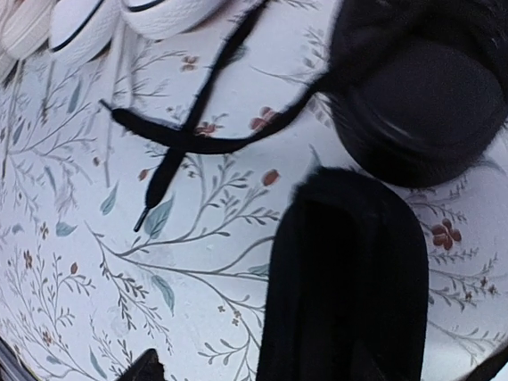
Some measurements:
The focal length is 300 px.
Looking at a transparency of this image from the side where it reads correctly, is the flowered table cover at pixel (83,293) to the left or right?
left
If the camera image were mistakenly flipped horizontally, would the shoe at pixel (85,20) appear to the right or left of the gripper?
right
